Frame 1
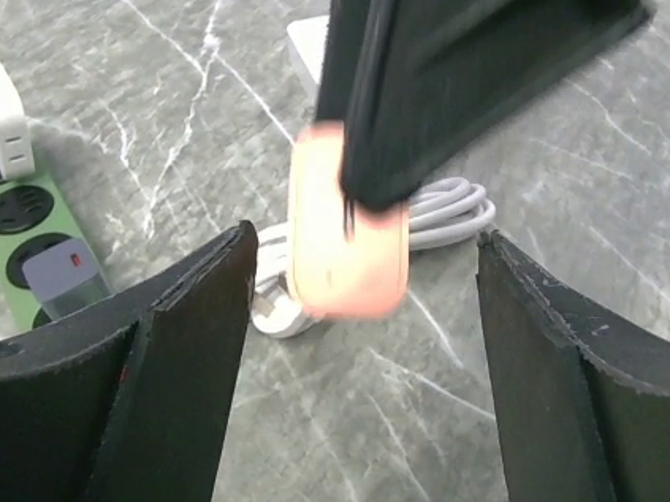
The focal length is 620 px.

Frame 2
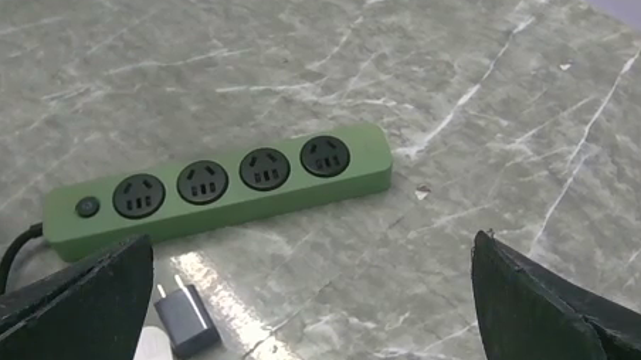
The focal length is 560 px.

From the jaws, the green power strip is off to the left as seen in the photo.
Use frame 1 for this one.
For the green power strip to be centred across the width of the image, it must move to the right.
